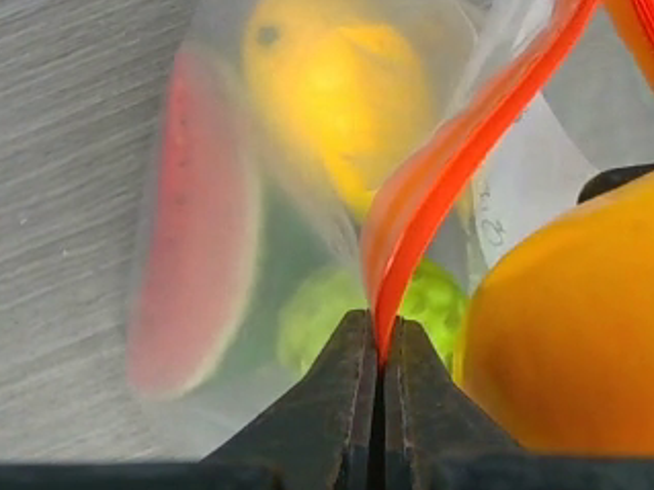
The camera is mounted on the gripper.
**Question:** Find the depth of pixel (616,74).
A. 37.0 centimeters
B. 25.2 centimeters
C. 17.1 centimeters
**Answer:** A

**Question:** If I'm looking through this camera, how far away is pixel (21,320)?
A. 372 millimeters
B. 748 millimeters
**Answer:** A

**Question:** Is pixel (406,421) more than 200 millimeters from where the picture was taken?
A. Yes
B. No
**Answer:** B

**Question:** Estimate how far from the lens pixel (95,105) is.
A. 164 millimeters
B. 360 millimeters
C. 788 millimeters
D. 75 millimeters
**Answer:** B

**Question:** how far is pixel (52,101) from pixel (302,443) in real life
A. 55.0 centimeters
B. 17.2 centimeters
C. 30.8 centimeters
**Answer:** C

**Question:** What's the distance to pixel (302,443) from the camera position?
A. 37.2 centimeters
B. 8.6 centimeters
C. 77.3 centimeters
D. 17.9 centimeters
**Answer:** B

